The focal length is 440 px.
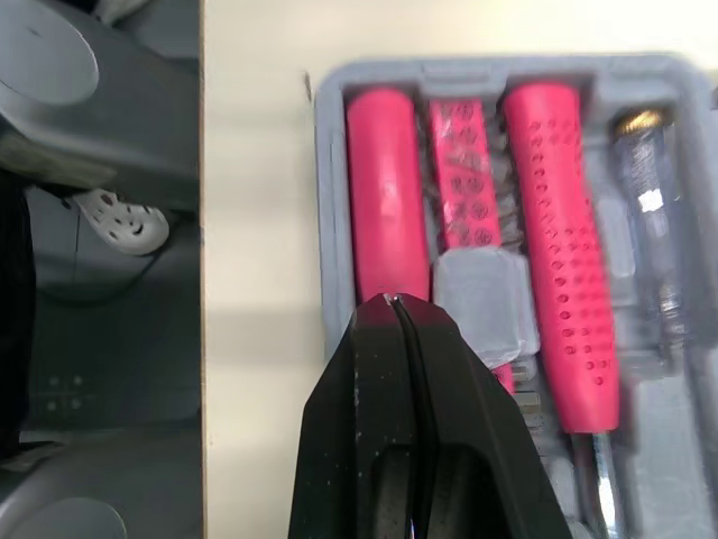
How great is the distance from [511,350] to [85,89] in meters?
0.238

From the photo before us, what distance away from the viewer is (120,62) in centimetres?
23.8

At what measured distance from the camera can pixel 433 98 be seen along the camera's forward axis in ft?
0.431

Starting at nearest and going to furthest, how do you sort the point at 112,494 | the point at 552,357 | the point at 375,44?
the point at 552,357 < the point at 375,44 < the point at 112,494

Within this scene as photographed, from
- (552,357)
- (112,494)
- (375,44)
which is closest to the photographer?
(552,357)

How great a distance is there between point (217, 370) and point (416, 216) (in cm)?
7.4

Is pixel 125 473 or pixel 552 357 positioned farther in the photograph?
pixel 125 473

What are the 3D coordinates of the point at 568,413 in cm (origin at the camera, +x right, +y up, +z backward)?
(5.7, -3.8, -11.8)

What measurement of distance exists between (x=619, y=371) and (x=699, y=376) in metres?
0.022

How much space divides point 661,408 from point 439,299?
0.222 feet

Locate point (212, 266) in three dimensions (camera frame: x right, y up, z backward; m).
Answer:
(-0.046, 0.002, -0.136)

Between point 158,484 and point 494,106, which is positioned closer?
point 494,106

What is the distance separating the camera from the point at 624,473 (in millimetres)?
116

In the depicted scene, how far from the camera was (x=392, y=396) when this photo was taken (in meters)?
0.061

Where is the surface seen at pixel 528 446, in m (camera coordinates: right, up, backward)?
(0.023, -0.024, -0.059)

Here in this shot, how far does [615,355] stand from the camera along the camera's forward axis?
120 mm

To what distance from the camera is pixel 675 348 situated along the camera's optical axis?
4.89 inches

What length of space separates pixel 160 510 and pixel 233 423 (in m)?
0.129

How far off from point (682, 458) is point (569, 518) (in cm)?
3.5

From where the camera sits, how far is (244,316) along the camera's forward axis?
0.438 feet

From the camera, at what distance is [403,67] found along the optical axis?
0.128 metres

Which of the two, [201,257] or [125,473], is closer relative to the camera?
[201,257]

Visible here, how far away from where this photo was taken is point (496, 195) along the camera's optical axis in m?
0.131
